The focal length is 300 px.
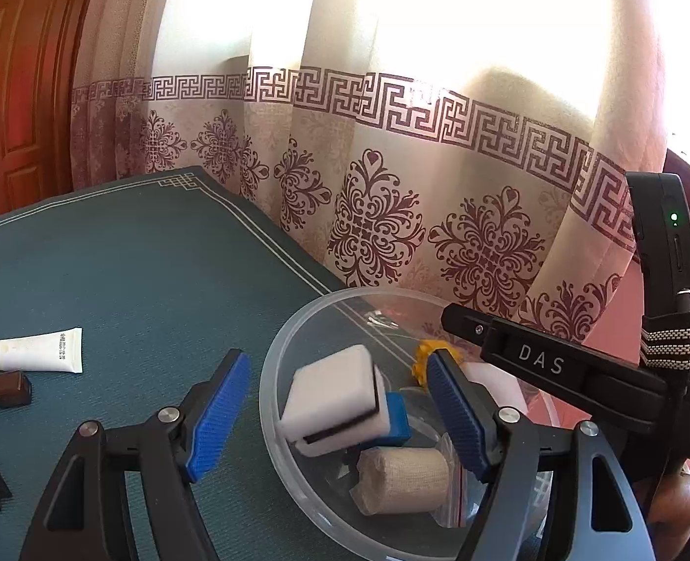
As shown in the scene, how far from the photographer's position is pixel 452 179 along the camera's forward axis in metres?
0.263

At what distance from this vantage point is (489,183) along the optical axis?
25.4cm

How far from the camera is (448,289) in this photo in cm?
32.6

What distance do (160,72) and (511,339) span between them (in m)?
0.648

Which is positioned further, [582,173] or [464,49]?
[464,49]

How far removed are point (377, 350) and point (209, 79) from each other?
0.543m

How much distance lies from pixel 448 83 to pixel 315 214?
0.209 m

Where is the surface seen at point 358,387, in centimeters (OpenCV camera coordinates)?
(0.6, 5.0, 13.6)

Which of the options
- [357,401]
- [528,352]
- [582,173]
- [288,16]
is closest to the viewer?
[528,352]

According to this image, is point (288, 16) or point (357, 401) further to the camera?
point (288, 16)

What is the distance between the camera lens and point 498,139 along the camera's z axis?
0.759 feet

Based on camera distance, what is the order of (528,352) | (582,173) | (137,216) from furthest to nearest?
(137,216), (582,173), (528,352)

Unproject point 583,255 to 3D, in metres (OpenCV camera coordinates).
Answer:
(0.175, -0.017, 0.170)

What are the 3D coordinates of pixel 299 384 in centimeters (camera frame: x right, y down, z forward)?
(-2.4, 5.7, 15.6)

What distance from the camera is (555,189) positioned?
0.662 feet

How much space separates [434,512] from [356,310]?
0.164 m

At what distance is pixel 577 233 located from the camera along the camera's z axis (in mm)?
169

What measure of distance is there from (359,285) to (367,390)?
186 mm

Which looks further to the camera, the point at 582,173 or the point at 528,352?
the point at 582,173

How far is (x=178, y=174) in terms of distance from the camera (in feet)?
1.561

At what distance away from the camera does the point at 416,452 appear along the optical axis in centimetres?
14.0

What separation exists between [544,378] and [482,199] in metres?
0.219

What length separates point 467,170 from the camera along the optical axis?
260 mm
